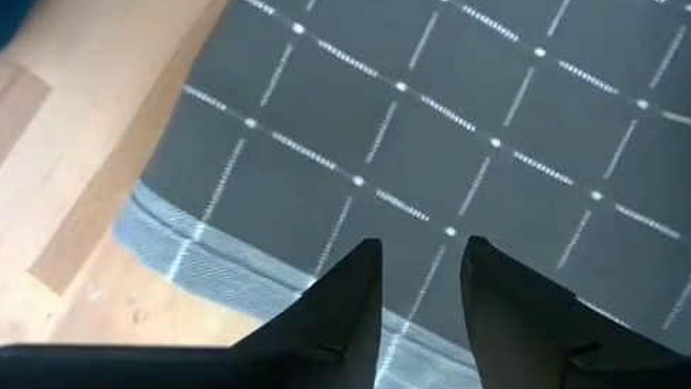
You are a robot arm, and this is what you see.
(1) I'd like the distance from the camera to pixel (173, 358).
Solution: 1.5 inches
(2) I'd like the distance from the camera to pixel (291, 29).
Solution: 6.1 inches
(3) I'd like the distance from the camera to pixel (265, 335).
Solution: 2.6 inches
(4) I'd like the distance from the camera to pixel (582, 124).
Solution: 5.8 inches
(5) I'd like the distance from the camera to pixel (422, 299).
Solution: 6.0 inches
